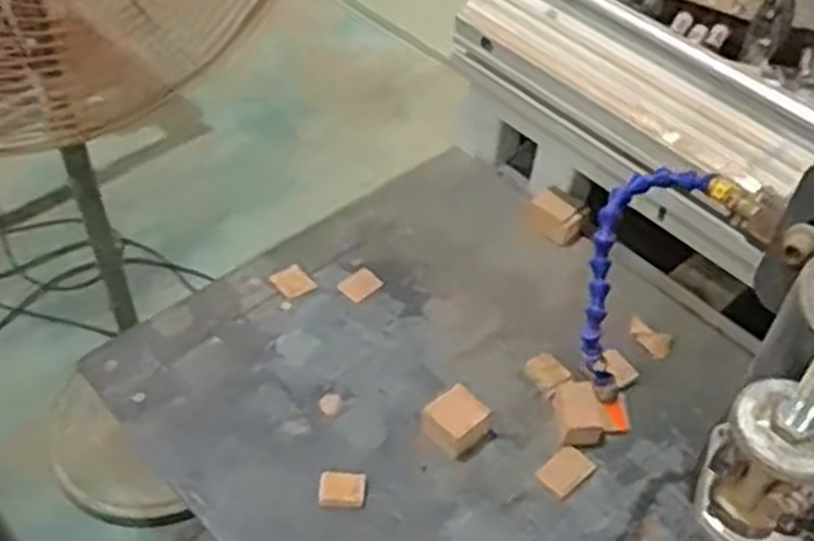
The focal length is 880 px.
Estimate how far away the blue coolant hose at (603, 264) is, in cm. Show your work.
Edges: (709, 174), (602, 401)
Physical size ≈ 17.8 cm
Size in the image = sqrt((709 - 602)^2 + (401 - 174)^2) = 251 px
Distance from the camera = focal length * physical size / size in the image = 880 * 17.8 / 251 = 62.4 cm
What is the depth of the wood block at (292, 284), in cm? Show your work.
Edges: (276, 290), (308, 274)
Physical size ≈ 4.0 cm
Size in the image = sqrt((308 - 276)^2 + (290 - 274)^2) = 36 px
Distance from the camera = focal length * physical size / size in the image = 880 * 4.0 / 36 = 97.8 cm
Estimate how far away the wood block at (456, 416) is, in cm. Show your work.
Edges: (434, 398), (479, 443)
Physical size ≈ 6.3 cm
Size in the image = sqrt((479 - 434)^2 + (443 - 398)^2) = 64 px
Distance from the camera = focal length * physical size / size in the image = 880 * 6.3 / 64 = 86.6 cm
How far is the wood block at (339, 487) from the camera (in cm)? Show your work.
Edges: (318, 490), (366, 490)
Physical size ≈ 4.5 cm
Size in the image = 366 - 318 = 48 px
Distance from the camera = focal length * physical size / size in the image = 880 * 4.5 / 48 = 82.5 cm
